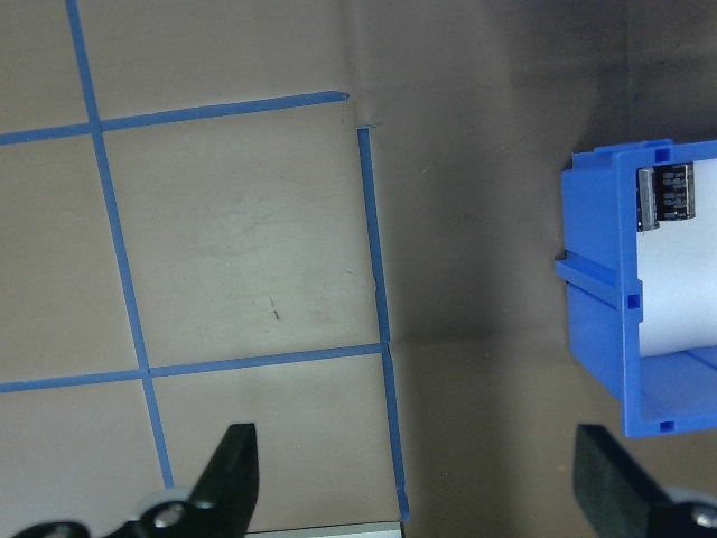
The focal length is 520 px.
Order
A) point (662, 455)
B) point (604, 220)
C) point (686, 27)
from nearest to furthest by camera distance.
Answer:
1. point (604, 220)
2. point (686, 27)
3. point (662, 455)

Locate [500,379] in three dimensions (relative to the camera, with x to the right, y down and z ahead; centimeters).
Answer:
(13.5, 10.8, 50.9)

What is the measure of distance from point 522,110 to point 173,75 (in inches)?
12.29

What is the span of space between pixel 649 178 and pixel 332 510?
1.441 ft

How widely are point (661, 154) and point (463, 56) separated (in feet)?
0.620

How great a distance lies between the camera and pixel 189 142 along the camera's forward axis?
1.549 feet

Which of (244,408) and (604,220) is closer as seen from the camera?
(604,220)

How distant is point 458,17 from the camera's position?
44.6 cm

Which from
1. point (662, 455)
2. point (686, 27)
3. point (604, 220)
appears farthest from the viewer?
point (662, 455)

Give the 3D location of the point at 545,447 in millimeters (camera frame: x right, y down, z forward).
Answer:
(183, 180, 522)

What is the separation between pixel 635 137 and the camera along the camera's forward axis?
46.2cm

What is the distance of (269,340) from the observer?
1.664ft

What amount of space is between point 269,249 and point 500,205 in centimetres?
21.9

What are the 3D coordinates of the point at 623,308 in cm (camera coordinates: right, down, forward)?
(18.5, 2.8, 36.8)

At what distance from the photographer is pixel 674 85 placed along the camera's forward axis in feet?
1.484

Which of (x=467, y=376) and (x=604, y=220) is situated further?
(x=467, y=376)

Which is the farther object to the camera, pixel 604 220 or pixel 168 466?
pixel 168 466

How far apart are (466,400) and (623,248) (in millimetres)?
225

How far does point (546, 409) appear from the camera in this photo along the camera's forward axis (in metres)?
0.514

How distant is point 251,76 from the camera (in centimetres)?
46.0

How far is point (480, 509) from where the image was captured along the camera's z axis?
0.537 metres

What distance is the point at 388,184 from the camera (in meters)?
0.475

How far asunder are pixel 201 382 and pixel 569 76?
44.8cm
